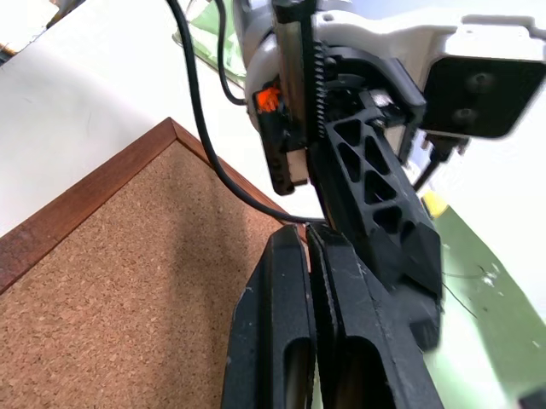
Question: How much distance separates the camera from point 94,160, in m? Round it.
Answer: Looks like 0.21 metres.

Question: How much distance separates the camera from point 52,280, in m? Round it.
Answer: Looks like 0.15 metres.

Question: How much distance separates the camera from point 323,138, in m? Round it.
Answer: Looks like 0.11 metres.

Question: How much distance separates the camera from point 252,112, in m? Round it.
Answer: Looks like 0.14 metres.

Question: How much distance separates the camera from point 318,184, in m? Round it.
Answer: Looks like 0.11 metres.

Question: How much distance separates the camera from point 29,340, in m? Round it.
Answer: Looks like 0.13 metres.

